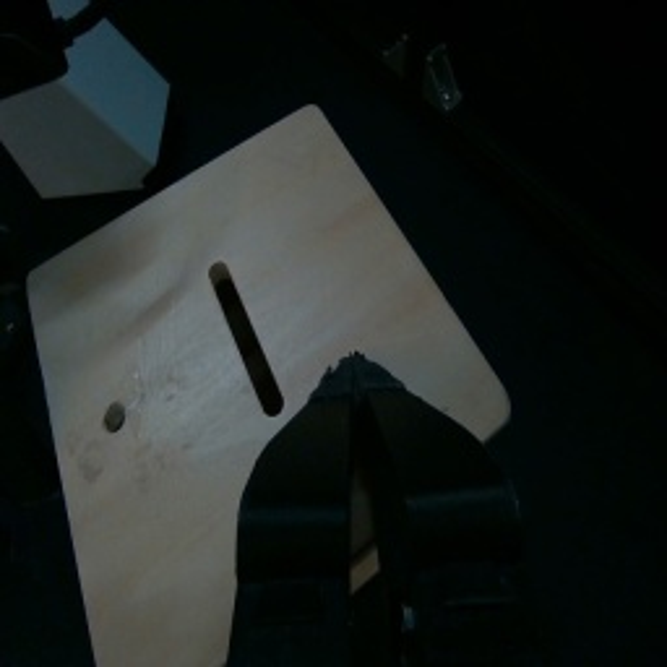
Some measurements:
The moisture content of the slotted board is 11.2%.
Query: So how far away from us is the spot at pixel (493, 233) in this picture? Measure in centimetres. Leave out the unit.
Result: 28.9
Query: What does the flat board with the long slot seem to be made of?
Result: It seems to be made of wood.
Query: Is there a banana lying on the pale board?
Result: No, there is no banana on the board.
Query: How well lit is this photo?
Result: The photo is dimly lit, with much of the background nearly black.
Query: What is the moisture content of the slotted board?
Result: The slotted board's moisture content is 11.2%.
